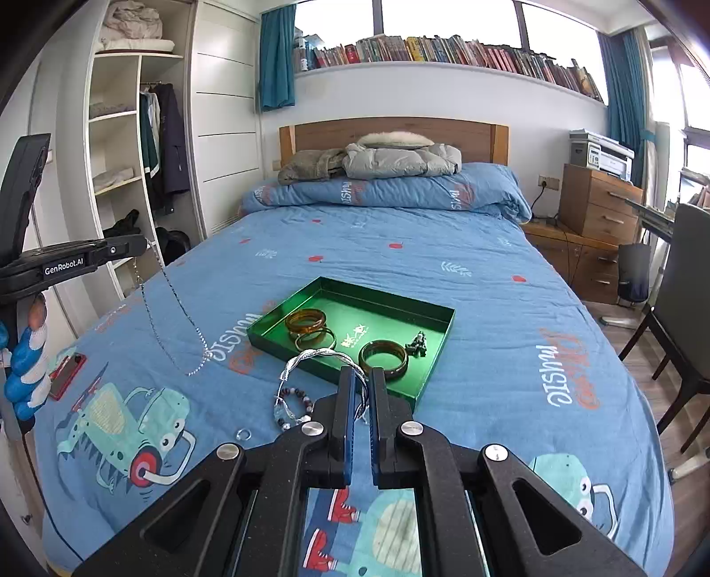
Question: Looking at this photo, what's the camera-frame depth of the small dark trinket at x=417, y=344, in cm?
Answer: Around 42.7 cm.

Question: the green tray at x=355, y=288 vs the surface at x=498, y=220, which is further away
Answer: The surface at x=498, y=220.

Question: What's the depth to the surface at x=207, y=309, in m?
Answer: Around 0.560 m.

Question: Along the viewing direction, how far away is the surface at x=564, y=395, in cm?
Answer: Around 31.5 cm.

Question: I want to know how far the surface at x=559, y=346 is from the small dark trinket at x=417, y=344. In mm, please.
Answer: Around 282 mm.

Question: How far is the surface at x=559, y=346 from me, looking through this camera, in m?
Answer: Around 0.411 m.

